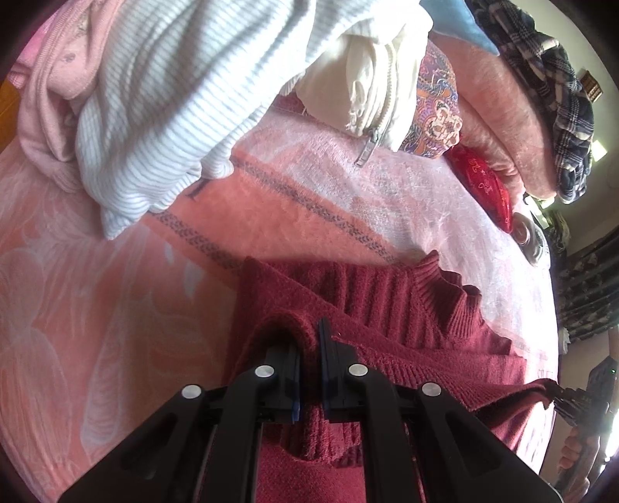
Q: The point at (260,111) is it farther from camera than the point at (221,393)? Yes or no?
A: Yes.
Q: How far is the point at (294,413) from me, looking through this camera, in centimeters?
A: I'd estimate 6.7 centimeters.
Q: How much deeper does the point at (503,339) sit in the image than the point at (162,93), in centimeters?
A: 16.4 centimeters, approximately.
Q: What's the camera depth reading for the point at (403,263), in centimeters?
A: Looks like 26.4 centimeters.
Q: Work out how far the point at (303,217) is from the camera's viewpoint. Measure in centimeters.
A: 24.0 centimeters or so.
